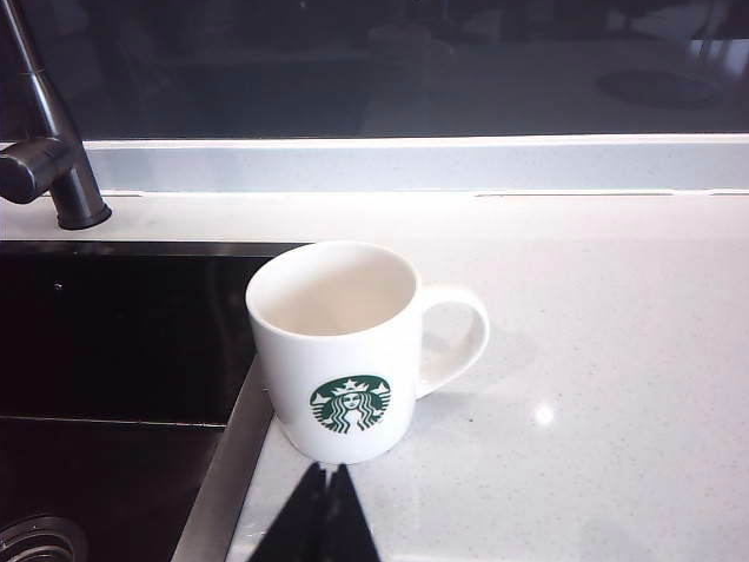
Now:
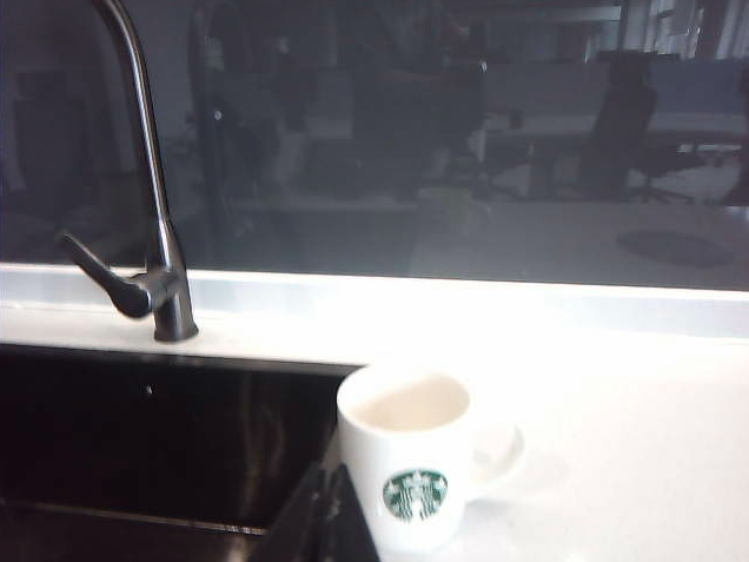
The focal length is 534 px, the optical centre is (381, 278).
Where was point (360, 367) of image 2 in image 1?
[299, 245]
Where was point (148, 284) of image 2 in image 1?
[30, 158]
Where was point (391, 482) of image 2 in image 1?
[319, 395]
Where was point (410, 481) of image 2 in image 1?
[342, 392]
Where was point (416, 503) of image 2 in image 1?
[352, 414]
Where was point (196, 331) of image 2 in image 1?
[108, 213]
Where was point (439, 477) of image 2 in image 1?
[379, 383]
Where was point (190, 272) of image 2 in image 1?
[92, 142]
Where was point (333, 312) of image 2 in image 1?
[271, 183]
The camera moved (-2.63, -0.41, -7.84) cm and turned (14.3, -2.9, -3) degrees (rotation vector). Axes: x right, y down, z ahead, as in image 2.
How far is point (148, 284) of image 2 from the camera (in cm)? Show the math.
Same point in image 1: (30, 158)
Lens distortion: small
With the camera's turn undone = (30, 158) rotated by (-14.3, 2.9, 3) degrees = (79, 278)
Shift in x = 79 − 148 = -69 px
Pixels from centre = 79 − 381 = -302 px
Depth = (focal length × move right − pixels from centre × move ahead) ÷ shift = (534 × (-2.63) − (-302) × (-7.84)) ÷ (-69) = (-1404.42 − 2367.68) ÷ (-69) = -3772.1 ÷ (-69) = 54.7 cm
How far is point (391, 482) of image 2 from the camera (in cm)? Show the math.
Same point in image 1: (319, 395)
Lens distortion: small
With the camera's turn undone = (319, 395) rotated by (-14.3, 2.9, 3) degrees = (332, 542)
Shift in y = 542 − 482 = 60 px
Pixels from centre = 542 − 278 = 264 px
Depth = (focal length × move down − pixels from centre × move ahead) ÷ shift = (534 × (-0.41) − 264 × (-7.84)) ÷ 60 = (-218.94 − (-2069.76)) ÷ 60 = 1850.82 ÷ 60 = 30.8 cm
